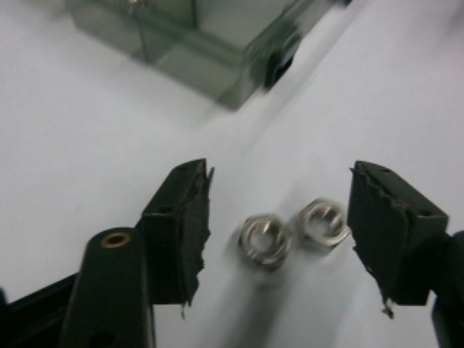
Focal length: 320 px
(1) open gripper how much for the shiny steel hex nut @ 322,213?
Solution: about 0.020 m
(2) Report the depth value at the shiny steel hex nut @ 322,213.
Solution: about 0.144 m
